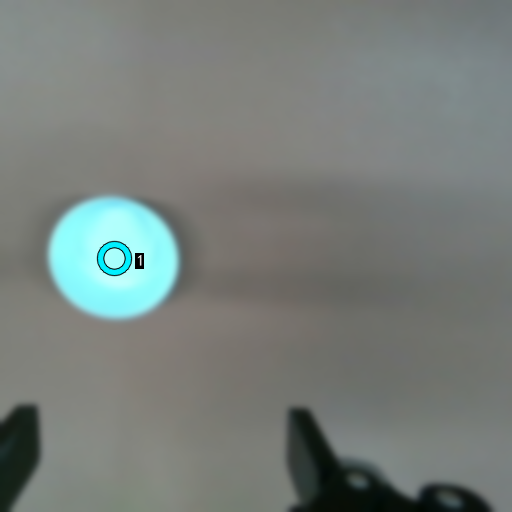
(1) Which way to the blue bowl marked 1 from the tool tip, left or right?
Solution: left
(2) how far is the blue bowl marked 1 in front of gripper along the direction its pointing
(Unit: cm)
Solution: 28.3
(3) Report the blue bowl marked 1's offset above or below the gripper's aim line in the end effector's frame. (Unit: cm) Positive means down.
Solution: -3.3
